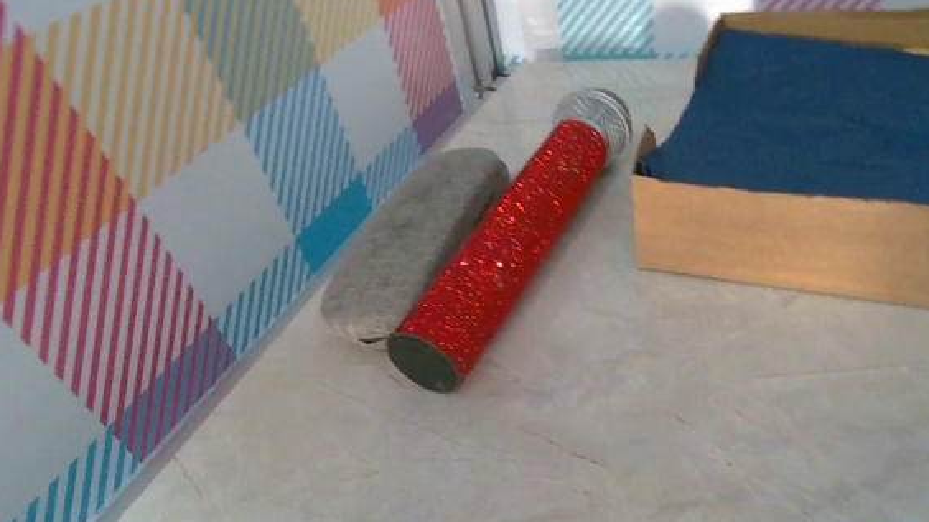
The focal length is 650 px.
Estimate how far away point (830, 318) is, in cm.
29.5
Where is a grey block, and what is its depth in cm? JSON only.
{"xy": [409, 241], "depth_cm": 33.7}
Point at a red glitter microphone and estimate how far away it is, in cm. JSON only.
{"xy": [442, 340], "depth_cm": 28.2}
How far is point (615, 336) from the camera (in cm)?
31.2
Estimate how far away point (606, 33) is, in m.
0.581
